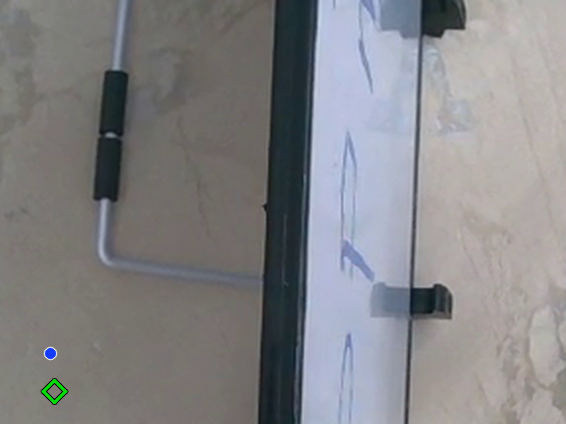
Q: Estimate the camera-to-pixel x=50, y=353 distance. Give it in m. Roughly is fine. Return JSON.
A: {"result_m": 0.35}
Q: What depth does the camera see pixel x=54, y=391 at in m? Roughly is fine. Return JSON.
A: {"result_m": 0.34}
